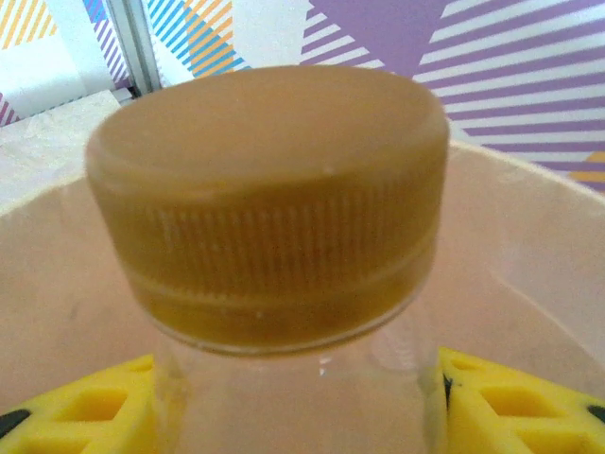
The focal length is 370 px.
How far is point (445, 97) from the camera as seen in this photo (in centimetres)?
18.9

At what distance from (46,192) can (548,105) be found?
0.181m

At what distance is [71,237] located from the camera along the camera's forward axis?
9.9 centimetres

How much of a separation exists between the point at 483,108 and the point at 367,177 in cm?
15.3

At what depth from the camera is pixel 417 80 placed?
19.6 cm

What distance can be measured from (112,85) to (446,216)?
539 mm

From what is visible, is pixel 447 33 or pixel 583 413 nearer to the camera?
pixel 583 413

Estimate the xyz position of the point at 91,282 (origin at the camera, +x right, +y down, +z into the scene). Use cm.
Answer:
(-6.5, 1.7, 11.6)

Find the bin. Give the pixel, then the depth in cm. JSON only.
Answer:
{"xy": [529, 256], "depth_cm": 13.4}

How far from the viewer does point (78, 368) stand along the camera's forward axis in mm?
134

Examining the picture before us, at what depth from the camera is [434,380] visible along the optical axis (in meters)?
0.074

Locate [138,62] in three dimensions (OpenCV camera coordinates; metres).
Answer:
(-0.216, -0.224, 0.498)

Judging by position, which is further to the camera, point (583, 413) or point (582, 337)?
point (582, 337)

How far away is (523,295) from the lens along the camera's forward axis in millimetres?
147

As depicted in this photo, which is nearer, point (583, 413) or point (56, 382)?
point (583, 413)

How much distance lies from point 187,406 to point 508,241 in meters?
0.121

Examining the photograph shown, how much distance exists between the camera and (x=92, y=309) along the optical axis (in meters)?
0.124

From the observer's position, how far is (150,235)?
0.055 meters

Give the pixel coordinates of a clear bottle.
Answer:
[269,189]
